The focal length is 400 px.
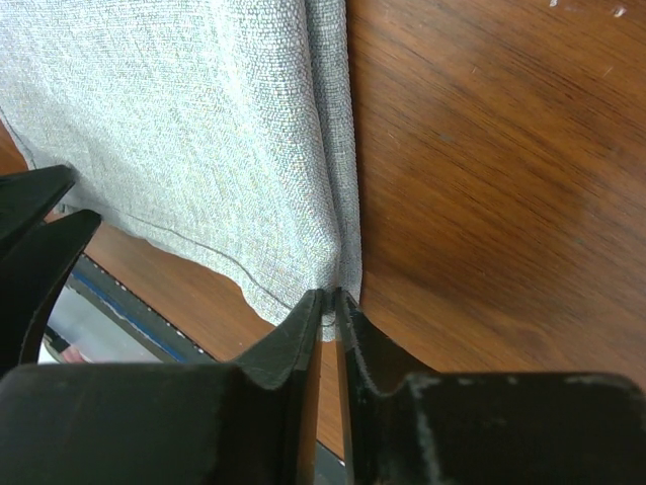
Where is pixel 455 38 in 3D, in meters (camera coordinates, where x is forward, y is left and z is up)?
(0.092, -0.031, 0.047)

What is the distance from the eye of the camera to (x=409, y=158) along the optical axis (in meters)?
0.118

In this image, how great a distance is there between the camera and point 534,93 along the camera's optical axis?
90 millimetres

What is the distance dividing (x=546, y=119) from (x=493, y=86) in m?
0.014

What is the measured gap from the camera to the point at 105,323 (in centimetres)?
48.1

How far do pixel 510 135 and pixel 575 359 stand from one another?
0.269 ft

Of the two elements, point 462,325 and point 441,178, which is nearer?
point 441,178

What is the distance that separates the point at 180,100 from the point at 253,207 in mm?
49

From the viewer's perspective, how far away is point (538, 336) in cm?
13.3

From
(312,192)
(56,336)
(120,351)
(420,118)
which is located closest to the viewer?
(420,118)

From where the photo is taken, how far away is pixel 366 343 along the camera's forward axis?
0.296 ft

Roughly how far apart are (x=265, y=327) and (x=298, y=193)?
0.049 m

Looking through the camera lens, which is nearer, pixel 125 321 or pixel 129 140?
pixel 129 140

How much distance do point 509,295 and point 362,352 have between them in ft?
0.228

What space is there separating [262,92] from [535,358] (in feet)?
0.421

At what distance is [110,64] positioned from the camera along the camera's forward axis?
16.3 centimetres

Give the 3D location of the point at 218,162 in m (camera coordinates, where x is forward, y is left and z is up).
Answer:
(0.164, 0.043, 0.033)

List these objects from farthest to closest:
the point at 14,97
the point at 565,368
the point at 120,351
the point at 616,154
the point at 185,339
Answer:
the point at 120,351 → the point at 185,339 → the point at 14,97 → the point at 616,154 → the point at 565,368

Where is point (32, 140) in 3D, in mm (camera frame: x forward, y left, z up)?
(249, 180, 64)

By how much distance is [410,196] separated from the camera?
0.126m

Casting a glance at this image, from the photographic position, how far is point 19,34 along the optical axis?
18.7 centimetres

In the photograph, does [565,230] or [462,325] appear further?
[462,325]

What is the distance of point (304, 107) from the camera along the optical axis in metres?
0.115
